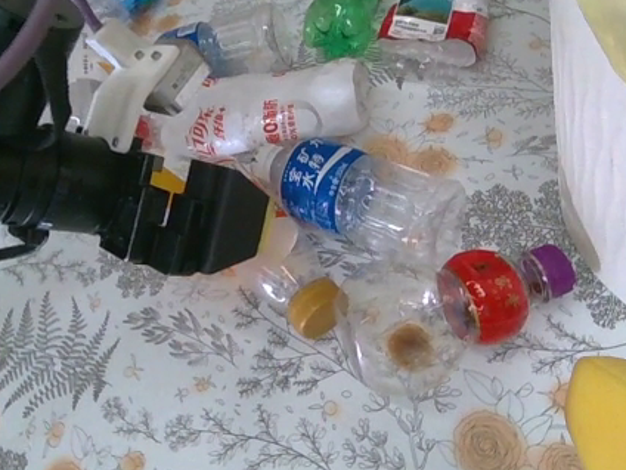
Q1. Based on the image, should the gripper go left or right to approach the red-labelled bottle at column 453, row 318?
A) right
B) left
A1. A

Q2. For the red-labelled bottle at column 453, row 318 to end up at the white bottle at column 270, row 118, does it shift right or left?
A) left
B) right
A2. A

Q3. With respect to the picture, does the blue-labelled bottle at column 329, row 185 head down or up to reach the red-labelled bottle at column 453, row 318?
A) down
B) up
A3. A

